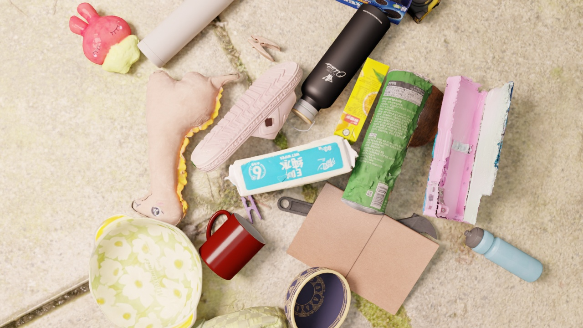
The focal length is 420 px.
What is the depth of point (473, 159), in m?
0.613
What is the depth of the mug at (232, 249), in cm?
69.2
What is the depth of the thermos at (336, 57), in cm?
69.3
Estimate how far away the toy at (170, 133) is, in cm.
69.8
